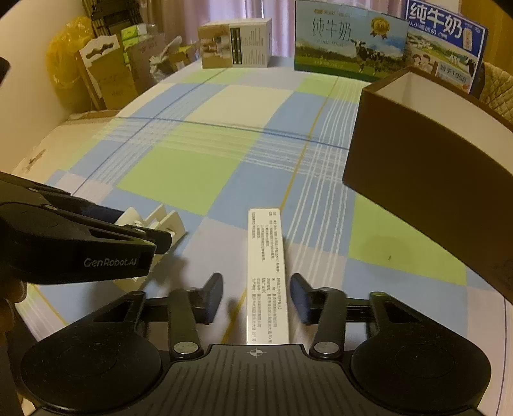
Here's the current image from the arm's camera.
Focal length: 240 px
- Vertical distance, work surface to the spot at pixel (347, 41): 10.7 centimetres.
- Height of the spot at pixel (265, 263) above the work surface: 5.5 centimetres.
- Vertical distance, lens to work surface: 18.9 centimetres.
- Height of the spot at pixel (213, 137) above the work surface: 0.0 centimetres.
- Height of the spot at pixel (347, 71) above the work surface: 2.4 centimetres.
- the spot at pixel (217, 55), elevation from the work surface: 4.7 centimetres.
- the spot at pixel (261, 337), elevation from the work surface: 5.7 centimetres.
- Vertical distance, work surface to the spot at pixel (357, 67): 4.1 centimetres.
